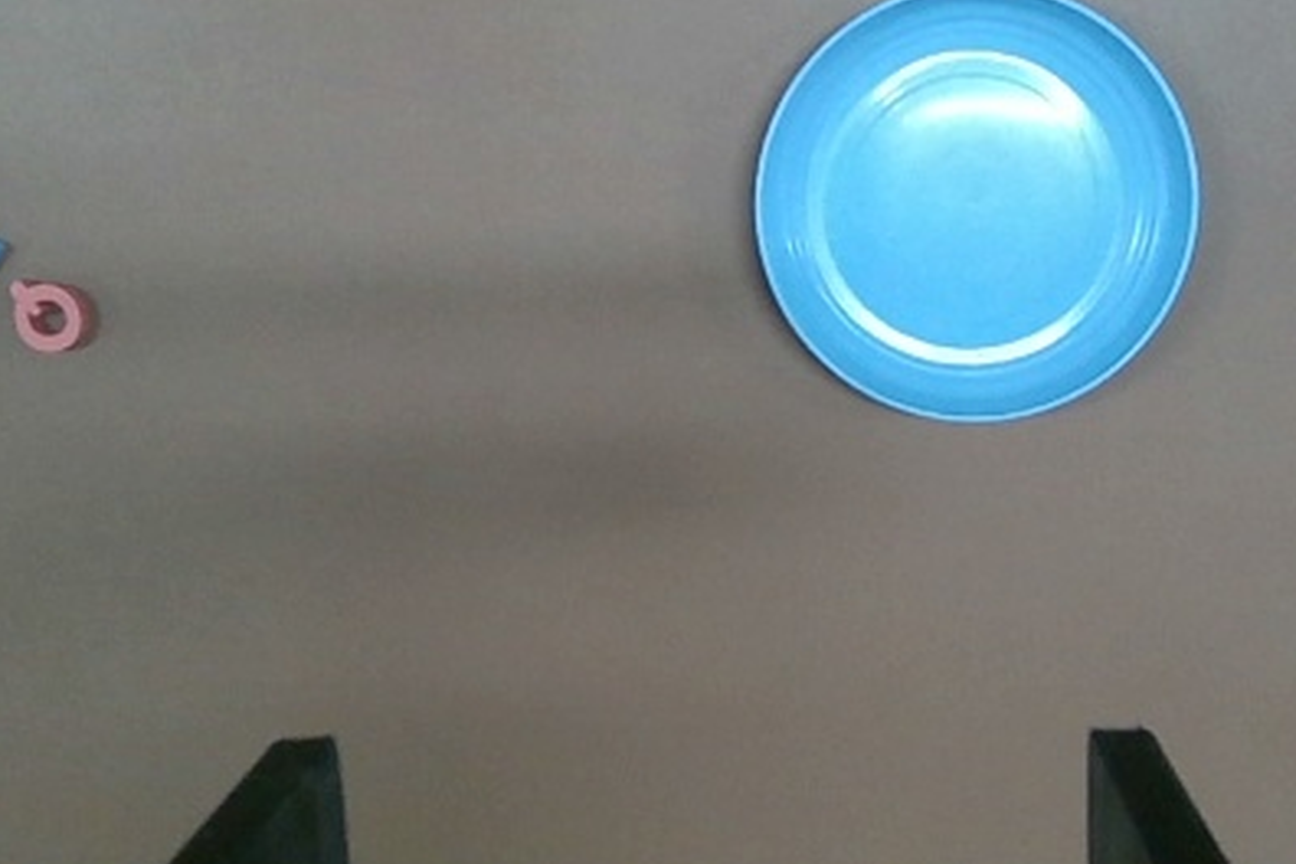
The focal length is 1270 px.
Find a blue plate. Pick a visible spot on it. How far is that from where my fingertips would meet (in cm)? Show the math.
Where the fingertips would meet: pixel (718, 750), depth ≈ 16.4 cm
Blue plate: pixel (980, 194), depth ≈ 58.6 cm
Forward = object depth − fingertip depth = 58.6 − 16.4 = 42.2 cm
Right of the fingertips ≈ 9.3 cm
Down from the fingertips ≈ -10.4 cm
Total distance = √(forward² + right² + down²) = √(42.2² + 9.3² + (-10.4)²) = 44.4 cm
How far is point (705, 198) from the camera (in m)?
0.59
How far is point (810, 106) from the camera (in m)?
0.57
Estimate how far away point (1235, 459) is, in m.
0.61
